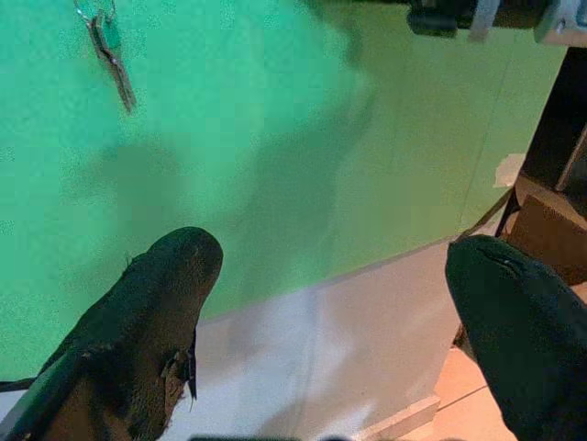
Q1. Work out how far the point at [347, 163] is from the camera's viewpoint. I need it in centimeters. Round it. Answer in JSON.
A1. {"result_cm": 34}

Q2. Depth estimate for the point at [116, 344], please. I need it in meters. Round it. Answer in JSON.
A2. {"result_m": 0.06}

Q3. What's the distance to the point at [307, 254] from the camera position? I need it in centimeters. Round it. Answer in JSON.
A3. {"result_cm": 38}

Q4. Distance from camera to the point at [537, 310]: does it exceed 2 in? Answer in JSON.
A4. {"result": true}

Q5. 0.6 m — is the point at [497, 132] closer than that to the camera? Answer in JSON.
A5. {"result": true}

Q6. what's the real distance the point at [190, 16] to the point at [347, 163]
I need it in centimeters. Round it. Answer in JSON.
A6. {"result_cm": 17}

